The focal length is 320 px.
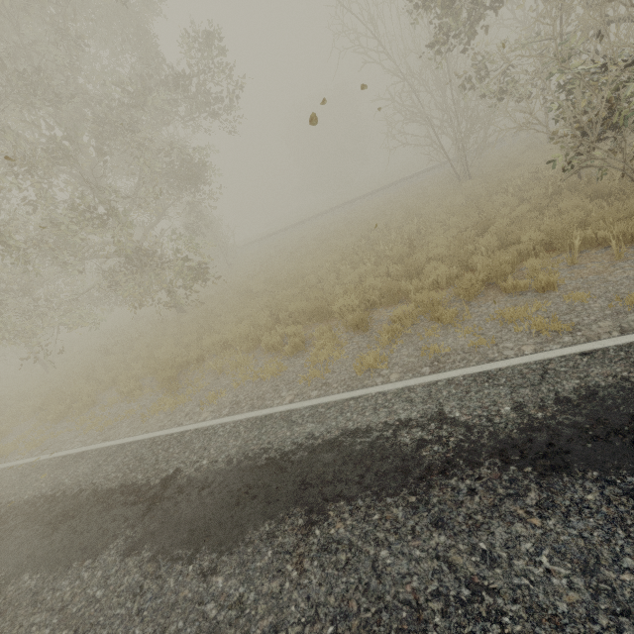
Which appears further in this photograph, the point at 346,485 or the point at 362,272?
the point at 362,272

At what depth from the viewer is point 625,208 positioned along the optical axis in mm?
7301

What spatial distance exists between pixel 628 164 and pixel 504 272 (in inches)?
112

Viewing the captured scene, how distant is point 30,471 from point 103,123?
10.4 meters

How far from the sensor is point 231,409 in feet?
21.1

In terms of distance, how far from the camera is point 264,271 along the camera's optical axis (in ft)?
56.9

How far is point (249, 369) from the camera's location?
7.68 metres

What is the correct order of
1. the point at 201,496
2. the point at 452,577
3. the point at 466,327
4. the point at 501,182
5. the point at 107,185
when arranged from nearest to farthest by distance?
the point at 452,577
the point at 201,496
the point at 466,327
the point at 107,185
the point at 501,182

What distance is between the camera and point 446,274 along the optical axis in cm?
776

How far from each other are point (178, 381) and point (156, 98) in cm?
914

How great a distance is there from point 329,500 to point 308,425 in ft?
4.61

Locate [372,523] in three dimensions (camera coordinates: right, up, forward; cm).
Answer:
(54, -200, 306)

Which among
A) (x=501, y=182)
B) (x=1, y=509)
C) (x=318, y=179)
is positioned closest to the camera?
(x=1, y=509)

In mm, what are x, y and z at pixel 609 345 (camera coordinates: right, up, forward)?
(3672, -354, 3977)

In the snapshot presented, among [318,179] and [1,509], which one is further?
[318,179]

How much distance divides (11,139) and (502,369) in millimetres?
12190

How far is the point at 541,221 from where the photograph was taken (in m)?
8.84

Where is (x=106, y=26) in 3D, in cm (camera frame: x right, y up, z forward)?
(-901, 1244, 1356)

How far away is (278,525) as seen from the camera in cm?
344

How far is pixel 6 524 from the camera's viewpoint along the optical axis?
18.1ft

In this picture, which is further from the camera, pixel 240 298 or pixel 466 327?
pixel 240 298

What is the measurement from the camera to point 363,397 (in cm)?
493
